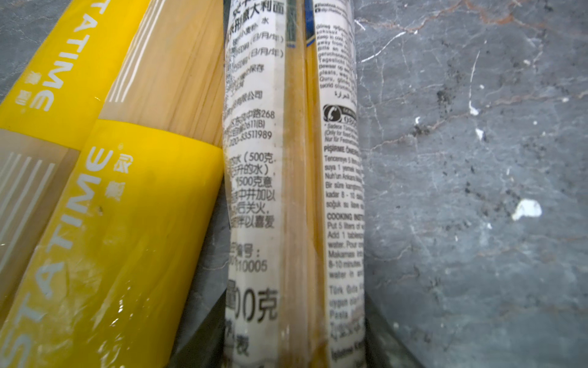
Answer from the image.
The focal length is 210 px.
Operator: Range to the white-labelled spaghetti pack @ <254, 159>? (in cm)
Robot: 7.1 centimeters
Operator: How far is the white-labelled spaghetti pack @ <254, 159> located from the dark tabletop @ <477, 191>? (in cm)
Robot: 10.7 centimeters
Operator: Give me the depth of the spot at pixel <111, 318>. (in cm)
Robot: 8.9 centimeters
